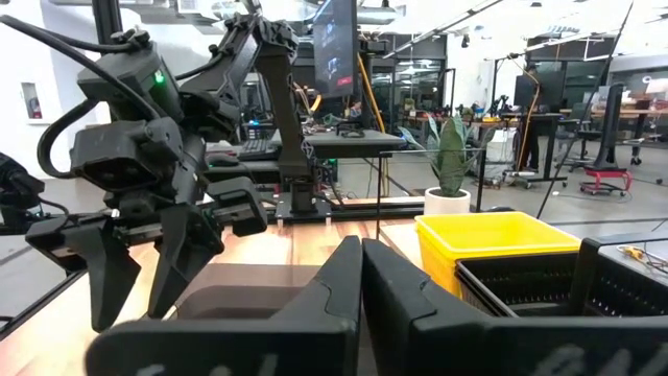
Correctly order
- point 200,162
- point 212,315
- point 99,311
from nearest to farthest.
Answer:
point 99,311, point 200,162, point 212,315

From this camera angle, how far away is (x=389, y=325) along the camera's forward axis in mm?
72

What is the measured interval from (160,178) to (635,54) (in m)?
6.272

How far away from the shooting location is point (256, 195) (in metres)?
0.285

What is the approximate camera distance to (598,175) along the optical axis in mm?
3532

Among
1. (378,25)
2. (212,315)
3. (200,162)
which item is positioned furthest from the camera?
(378,25)

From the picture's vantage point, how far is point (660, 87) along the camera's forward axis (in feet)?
13.818

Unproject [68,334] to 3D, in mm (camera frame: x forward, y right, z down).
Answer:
(393, -312, 171)

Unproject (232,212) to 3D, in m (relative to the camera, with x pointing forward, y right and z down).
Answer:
(0.291, -0.087, 0.020)

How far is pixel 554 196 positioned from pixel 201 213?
407.4cm

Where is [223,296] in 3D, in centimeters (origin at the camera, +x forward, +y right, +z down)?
(47.3, -15.3, 15.0)

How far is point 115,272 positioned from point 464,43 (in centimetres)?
547.9

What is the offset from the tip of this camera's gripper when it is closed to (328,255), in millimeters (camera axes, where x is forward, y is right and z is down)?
(492, -19, 98)

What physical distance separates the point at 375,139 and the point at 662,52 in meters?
5.449

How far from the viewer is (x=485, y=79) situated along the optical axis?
16.211 ft

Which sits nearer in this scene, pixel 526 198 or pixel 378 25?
pixel 526 198

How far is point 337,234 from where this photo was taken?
69.1 cm

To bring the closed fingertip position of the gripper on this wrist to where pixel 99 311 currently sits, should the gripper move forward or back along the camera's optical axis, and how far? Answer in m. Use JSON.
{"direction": "forward", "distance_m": 0.121}

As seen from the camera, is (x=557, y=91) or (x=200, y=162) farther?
(x=557, y=91)

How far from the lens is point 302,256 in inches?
23.53

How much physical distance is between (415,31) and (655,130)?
3316mm

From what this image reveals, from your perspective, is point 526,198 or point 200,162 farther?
point 526,198

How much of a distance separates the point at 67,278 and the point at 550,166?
14.241ft

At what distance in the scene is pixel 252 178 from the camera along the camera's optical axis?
42.33 inches

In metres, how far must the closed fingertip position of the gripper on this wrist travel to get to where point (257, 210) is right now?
0.192

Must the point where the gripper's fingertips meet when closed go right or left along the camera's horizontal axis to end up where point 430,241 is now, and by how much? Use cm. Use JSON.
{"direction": "right", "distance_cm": 10.3}

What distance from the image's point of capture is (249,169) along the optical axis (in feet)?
3.525
